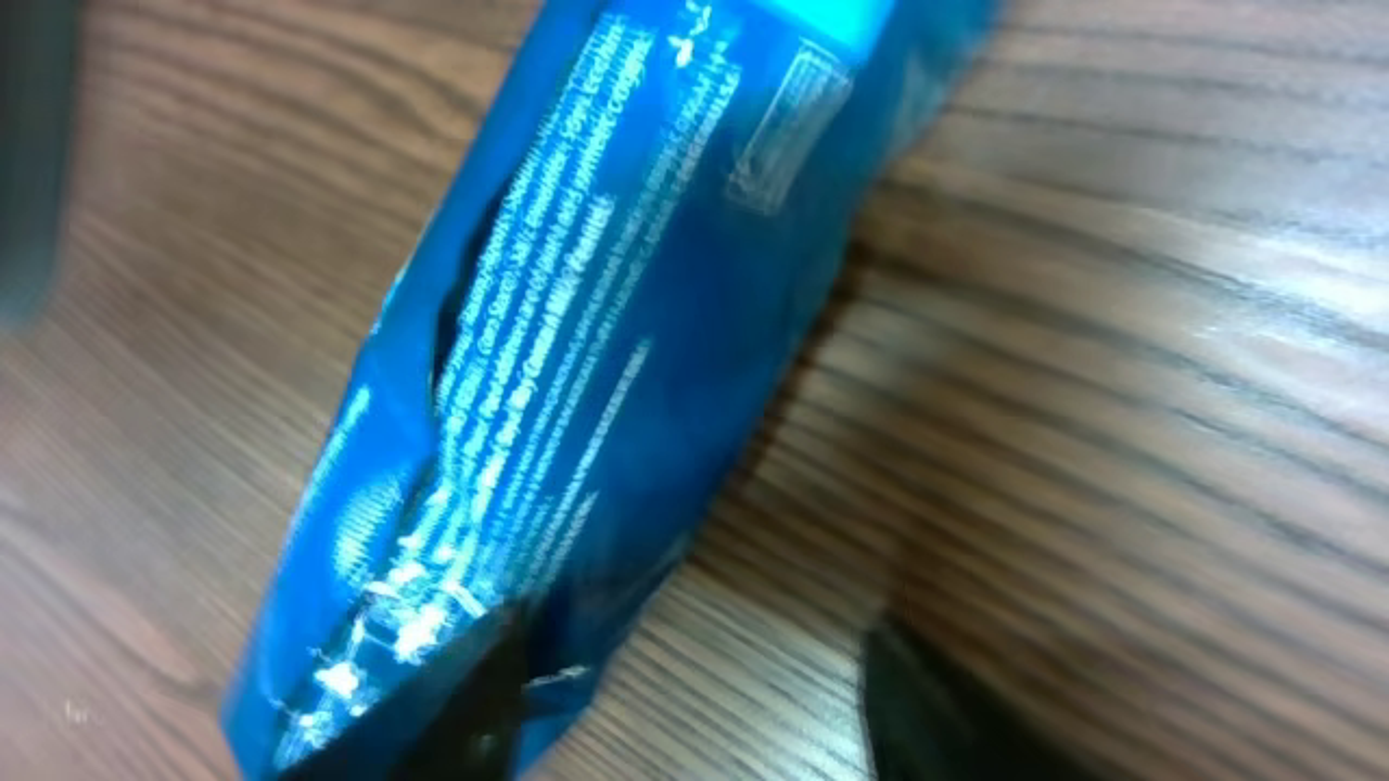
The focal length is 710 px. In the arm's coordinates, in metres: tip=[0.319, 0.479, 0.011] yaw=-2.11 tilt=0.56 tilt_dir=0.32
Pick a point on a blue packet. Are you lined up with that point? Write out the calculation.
Blue packet: pixel (604, 300)
Where the gripper would land: (739, 597)
Error right in the image ~ -0.002 m
Error up in the image ~ 0.046 m
Image right, in the arm's axes = (cos(yaw), sin(yaw)) = (cos(-2.11), sin(-2.11)) = (-0.513, -0.858)
Image up, in the arm's axes = (-sin(yaw), cos(yaw)) = (0.858, -0.513)
Move = error right * image right + error up * image up = -0.002 * (-0.513, -0.858) + 0.046 * (0.858, -0.513) = (0.040, -0.022) m
New position = tip + move = (0.319, 0.479) + (0.040, -0.022) = (0.359, 0.457) m
Distance to move = sqrt(0.040**2 + (-0.022)**2) = 0.046 m
Lined up (within 0.02 m)? 0.046 >= 0.02, so no
